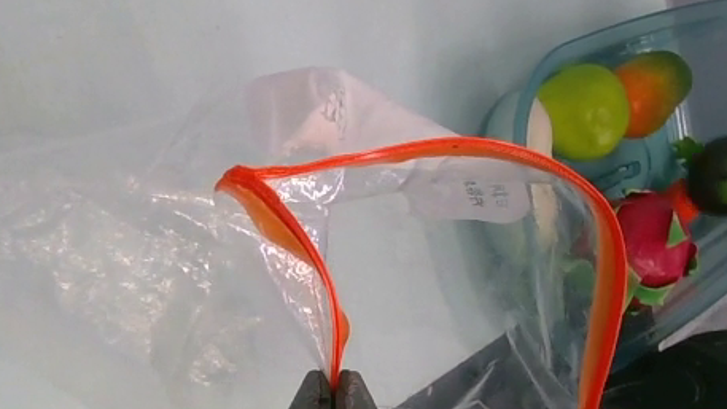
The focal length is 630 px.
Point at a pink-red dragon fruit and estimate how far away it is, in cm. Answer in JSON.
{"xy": [659, 245], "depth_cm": 47.1}
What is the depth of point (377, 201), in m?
0.440
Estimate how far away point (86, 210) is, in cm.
33.9
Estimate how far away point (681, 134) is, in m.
0.621
